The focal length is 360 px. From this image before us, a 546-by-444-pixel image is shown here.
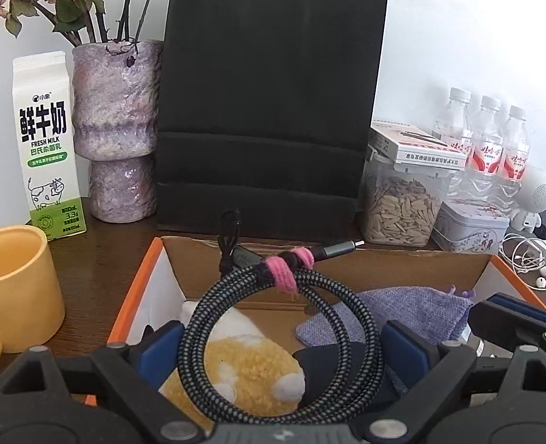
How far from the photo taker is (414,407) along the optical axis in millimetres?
63

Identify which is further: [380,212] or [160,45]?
[380,212]

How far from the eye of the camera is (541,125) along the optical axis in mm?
502

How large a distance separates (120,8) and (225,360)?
48.2 centimetres

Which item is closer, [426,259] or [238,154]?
[426,259]

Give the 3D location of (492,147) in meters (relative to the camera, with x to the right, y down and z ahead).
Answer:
(0.341, -0.121, 0.475)

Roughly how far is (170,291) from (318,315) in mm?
130

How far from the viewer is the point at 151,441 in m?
0.055

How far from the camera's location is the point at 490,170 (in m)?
0.487

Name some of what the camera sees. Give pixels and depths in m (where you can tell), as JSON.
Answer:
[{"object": "coiled black-and-white braided cable", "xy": [337, 297]}, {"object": "seed jar", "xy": [402, 206], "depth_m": 0.439}, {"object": "purple pouch", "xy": [411, 306], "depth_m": 0.240}, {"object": "orange cardboard box", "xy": [134, 297], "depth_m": 0.215}, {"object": "milk carton", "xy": [48, 144], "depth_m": 0.353}, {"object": "yellow mug", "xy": [10, 287], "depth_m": 0.211}]

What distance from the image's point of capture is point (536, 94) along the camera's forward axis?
47.9 cm

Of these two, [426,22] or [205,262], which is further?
[426,22]

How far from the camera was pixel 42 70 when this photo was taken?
0.328 m

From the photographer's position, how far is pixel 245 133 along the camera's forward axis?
411mm

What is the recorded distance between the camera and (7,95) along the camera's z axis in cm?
46.9

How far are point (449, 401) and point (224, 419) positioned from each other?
75mm

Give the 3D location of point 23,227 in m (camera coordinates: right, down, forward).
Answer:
(-0.230, 0.002, 0.271)

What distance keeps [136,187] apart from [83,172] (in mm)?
92
